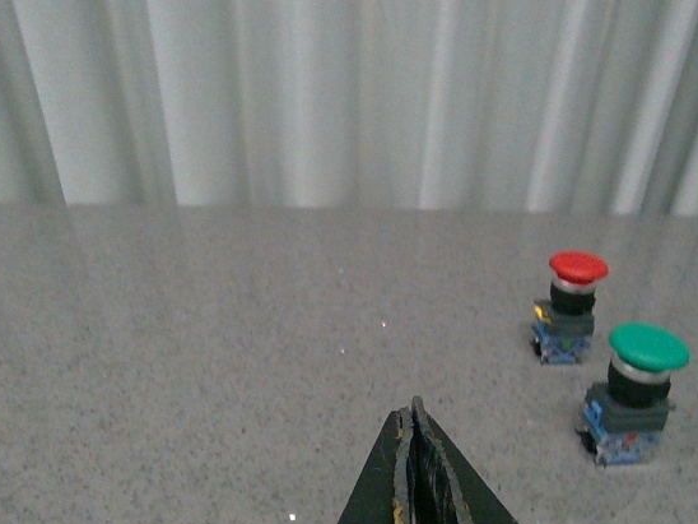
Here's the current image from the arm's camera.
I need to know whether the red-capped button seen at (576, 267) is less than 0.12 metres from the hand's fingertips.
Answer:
no
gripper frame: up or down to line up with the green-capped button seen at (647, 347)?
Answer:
Go down.
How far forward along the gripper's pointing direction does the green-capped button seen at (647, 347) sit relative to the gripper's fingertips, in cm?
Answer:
13.8 centimetres forward.
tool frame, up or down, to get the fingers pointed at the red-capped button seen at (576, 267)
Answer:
Move the gripper down.
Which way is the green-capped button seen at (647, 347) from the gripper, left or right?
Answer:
Right, that's it.
